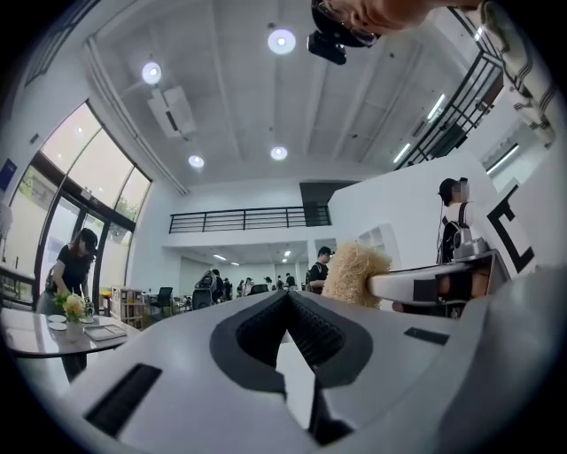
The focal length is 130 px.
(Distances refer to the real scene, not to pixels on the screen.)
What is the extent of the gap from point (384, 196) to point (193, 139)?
5.728 m

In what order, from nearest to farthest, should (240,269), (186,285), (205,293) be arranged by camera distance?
(205,293)
(186,285)
(240,269)

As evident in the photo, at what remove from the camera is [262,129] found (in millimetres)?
3870

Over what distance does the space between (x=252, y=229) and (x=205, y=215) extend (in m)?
1.815

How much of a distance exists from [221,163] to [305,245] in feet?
14.976

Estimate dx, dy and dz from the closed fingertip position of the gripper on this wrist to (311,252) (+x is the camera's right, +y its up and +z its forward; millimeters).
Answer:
(823, -766, 3967)

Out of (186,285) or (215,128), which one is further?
(186,285)

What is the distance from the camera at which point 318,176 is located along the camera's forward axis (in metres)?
5.075

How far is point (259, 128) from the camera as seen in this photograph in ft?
12.544

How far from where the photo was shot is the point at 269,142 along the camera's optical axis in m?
4.353

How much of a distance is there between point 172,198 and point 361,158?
26.706ft

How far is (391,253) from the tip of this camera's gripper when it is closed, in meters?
2.553

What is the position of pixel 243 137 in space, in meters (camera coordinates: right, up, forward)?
(-1.435, 3.056, 4.058)

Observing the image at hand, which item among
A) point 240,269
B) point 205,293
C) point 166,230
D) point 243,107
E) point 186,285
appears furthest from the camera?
point 240,269

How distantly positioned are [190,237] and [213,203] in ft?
4.731

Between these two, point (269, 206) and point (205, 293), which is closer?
point (205, 293)

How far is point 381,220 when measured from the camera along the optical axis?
226.7cm

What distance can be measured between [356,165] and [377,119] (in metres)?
2.229

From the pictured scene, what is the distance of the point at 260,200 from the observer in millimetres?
4778

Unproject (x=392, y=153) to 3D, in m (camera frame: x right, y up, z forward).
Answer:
(5.095, 3.401, 4.854)

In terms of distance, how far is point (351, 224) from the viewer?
329.3 cm

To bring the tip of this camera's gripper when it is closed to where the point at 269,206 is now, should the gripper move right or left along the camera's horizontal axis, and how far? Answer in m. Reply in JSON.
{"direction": "left", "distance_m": 0.539}

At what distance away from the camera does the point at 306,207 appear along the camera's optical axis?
4755mm

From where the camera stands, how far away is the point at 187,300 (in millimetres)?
3797

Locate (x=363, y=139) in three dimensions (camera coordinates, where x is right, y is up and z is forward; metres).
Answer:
(3.219, 3.523, 4.455)

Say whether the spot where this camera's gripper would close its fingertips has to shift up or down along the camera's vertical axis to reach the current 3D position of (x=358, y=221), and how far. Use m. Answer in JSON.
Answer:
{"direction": "up", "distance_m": 0.167}

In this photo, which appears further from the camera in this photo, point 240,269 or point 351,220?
point 240,269
